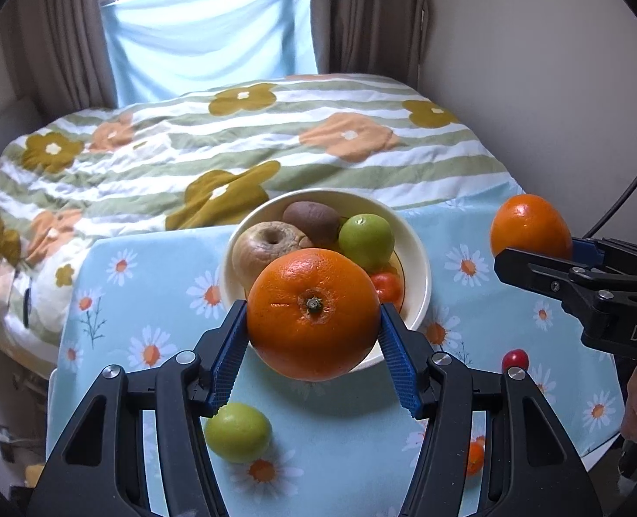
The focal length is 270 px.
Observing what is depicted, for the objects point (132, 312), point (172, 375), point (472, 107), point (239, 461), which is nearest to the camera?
point (172, 375)

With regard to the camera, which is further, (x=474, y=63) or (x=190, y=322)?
(x=474, y=63)

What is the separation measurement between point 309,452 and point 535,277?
0.680ft

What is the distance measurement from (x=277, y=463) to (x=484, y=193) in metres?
0.458

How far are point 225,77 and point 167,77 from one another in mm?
326

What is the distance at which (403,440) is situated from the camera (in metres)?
0.187

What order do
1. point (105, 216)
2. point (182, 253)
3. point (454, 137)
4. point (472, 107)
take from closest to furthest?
point (182, 253) < point (105, 216) < point (454, 137) < point (472, 107)

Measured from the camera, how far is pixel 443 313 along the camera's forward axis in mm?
254

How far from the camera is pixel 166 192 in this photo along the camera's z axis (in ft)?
1.995

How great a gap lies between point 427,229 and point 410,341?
257 mm

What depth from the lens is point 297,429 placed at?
0.195m

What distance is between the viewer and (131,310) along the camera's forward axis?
24.6cm

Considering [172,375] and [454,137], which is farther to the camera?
[454,137]

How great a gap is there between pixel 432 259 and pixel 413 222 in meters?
0.057

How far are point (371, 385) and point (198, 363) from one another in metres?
0.186

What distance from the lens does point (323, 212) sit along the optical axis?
0.269 meters

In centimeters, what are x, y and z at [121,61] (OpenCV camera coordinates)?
(-104.3, -100.3, 82.0)

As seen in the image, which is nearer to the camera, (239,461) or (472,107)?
(239,461)

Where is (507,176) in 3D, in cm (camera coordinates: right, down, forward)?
(54.0, -22.0, 60.1)

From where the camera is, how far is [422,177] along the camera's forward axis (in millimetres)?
629

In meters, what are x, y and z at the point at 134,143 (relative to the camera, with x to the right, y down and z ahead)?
(-0.666, -0.399, 0.733)

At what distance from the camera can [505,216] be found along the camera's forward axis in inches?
4.75

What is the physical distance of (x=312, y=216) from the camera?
26.6 centimetres
